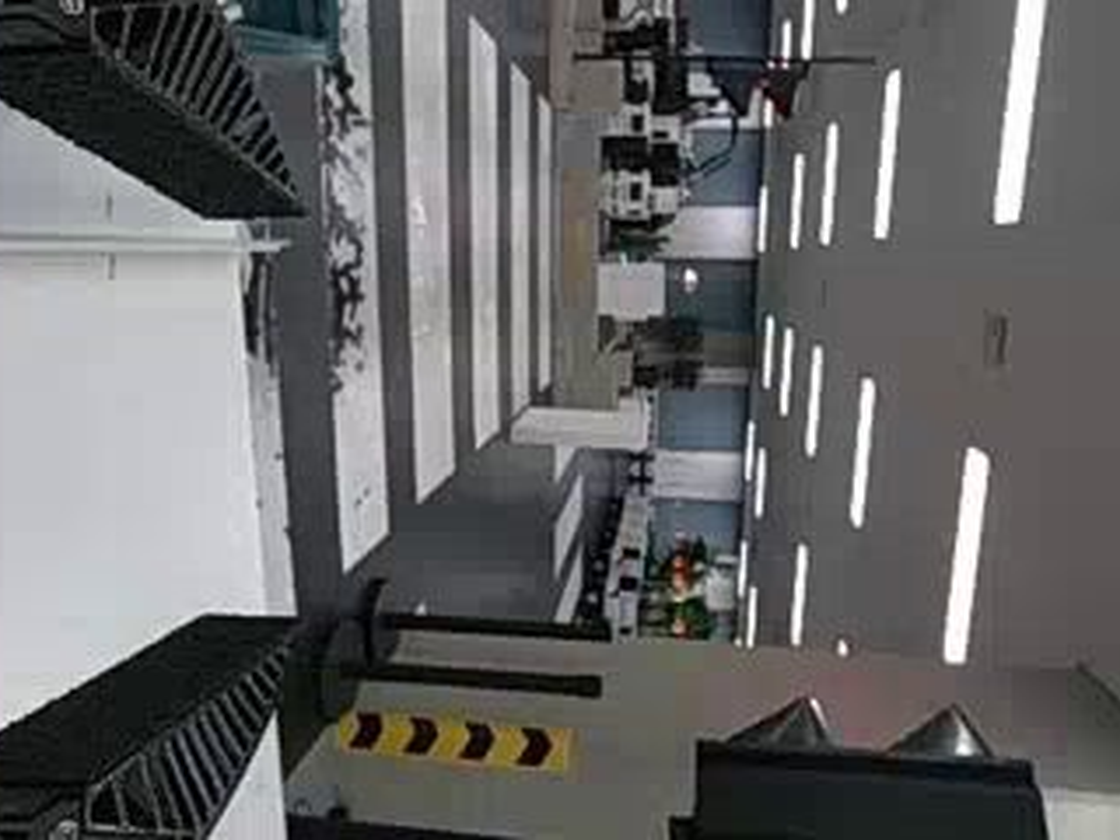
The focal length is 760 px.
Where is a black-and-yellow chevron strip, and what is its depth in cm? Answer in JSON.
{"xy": [400, 736], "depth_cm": 247.6}
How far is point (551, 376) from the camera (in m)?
6.66
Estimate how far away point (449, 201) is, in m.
3.53
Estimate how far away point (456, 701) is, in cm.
261.6
